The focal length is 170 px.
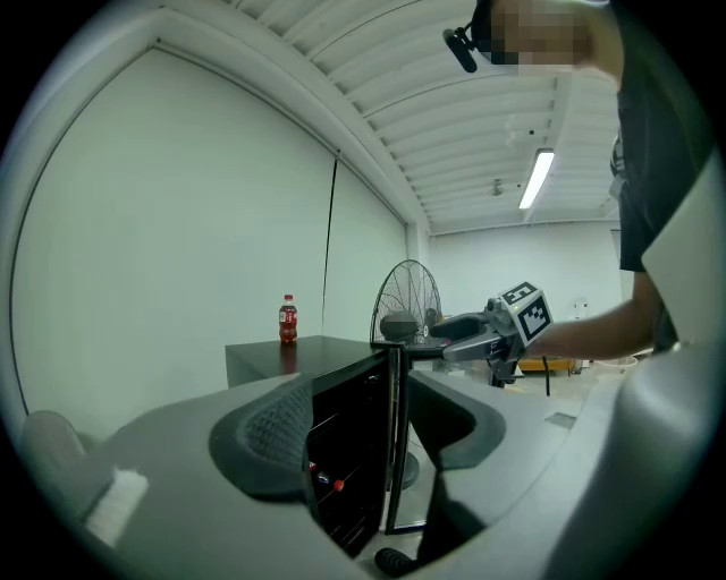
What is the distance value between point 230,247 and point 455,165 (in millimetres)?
2521

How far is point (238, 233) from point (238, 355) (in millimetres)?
665

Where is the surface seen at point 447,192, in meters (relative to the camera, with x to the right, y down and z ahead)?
(1.326, -1.535, 2.322)

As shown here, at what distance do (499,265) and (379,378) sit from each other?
364.4cm

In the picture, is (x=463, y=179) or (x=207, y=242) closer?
(x=207, y=242)

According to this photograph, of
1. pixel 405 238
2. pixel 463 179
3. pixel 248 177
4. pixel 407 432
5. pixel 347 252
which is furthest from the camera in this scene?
pixel 405 238

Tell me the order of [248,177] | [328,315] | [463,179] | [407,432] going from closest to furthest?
[407,432], [248,177], [328,315], [463,179]

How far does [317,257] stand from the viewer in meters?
1.163

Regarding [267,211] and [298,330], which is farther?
[298,330]

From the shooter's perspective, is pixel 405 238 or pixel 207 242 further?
pixel 405 238

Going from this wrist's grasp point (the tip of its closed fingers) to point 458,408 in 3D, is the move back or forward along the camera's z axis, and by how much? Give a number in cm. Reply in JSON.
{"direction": "back", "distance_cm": 5.9}

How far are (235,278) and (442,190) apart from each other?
2863mm

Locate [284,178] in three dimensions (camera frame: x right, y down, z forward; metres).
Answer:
(-0.502, -0.706, 0.920)

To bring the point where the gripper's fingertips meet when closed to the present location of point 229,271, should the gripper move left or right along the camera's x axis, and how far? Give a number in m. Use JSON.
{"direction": "left", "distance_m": 0.637}

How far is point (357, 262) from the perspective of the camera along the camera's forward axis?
5.167ft

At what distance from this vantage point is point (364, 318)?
164.2 centimetres

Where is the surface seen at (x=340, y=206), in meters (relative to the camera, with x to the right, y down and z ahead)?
(-0.193, -0.717, 1.391)

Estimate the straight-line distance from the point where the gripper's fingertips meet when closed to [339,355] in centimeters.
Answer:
31.6

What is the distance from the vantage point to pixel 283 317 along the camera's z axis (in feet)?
1.713

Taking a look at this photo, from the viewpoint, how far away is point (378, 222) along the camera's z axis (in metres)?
1.961

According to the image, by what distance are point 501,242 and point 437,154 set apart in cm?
239.2

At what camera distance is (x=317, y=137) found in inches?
43.55

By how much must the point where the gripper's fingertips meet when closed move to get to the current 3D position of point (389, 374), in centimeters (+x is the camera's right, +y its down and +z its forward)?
(7.0, 20.0, 36.3)

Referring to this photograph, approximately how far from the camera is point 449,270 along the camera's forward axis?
3326 mm

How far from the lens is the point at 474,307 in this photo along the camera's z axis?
3.001 meters

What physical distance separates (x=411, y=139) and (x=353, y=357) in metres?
2.149

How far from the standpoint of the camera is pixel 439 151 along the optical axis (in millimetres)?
1571
